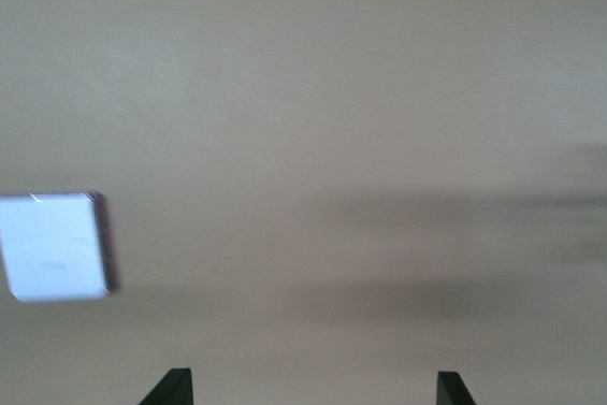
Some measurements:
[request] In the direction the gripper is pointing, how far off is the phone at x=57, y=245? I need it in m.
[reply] 0.176 m
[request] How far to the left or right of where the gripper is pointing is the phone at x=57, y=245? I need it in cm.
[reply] Left by 22.2 cm
